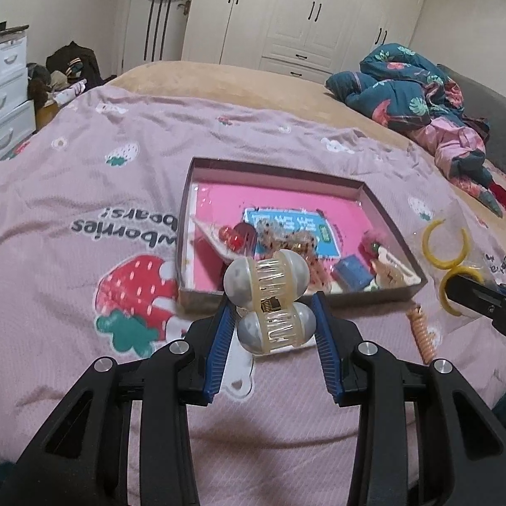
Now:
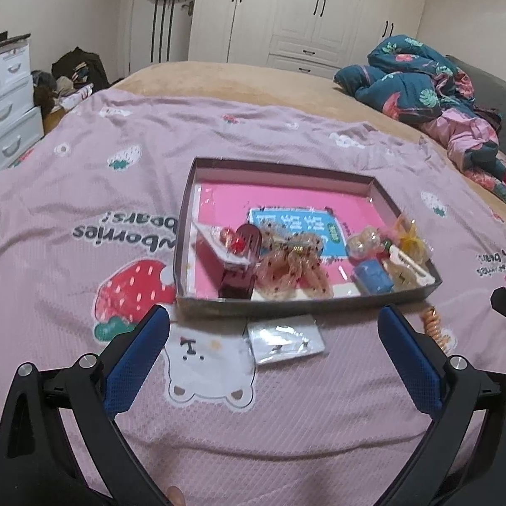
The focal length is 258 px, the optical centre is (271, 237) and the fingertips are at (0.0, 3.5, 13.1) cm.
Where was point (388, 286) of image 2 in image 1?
[367, 281]
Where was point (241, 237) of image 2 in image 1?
[239, 235]
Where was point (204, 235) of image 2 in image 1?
[205, 232]
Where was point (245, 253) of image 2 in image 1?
[242, 251]
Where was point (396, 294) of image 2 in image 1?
[383, 292]
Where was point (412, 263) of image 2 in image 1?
[399, 264]
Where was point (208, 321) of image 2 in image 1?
[206, 314]
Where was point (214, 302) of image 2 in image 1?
[216, 295]
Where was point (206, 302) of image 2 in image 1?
[208, 296]
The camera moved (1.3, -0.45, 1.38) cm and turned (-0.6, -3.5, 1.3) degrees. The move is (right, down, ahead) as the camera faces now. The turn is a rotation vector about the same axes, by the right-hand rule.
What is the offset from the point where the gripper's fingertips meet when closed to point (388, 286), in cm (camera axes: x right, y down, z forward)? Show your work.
Match in image 1: (367, 281)
Lens distortion: too large to triangulate
Depth by eye ≈ 26.4 cm
Right of the camera ≈ 13.1 cm
Down from the camera ≈ 5.4 cm
From the fingertips = (right, down, depth) - fingertips = (13.1, 5.4, 26.4) - (0.0, 3.5, 13.1) = (13.1, 1.9, 13.3) cm
If I closed now, would that point be between the fingertips? no
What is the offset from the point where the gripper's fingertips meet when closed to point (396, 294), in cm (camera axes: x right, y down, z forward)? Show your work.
Match in image 1: (383, 292)
Lens distortion: too large to triangulate
Depth by eye ≈ 24.8 cm
Right of the camera ≈ 13.3 cm
Down from the camera ≈ 6.1 cm
From the fingertips = (right, down, depth) - fingertips = (13.3, 6.1, 24.8) - (0.0, 3.5, 13.1) = (13.3, 2.6, 11.7) cm
If I closed now, would that point be between the fingertips? no
